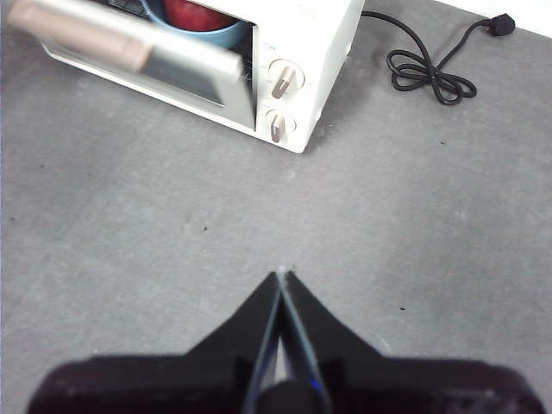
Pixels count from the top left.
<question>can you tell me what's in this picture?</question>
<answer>a white toaster oven with its door open and a blue bowl holding something round and red inside, on a grey surface with a coiled black cord nearby and a dark gripper at the bottom.</answer>
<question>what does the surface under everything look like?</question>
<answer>plain grey with small dark specks</answer>
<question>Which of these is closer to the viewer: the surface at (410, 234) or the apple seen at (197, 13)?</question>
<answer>The apple seen at (197, 13).</answer>
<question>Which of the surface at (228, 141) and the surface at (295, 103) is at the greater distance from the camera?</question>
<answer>The surface at (228, 141).</answer>
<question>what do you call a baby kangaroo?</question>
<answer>a joey</answer>
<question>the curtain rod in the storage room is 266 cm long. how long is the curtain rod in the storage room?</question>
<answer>it's 266 cm long.</answer>
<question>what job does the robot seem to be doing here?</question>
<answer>it seems to be putting a bowl into a small oven or taking it out.</answer>
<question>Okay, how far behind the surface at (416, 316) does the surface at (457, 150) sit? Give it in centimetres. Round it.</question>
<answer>Roughly 10 cm.</answer>
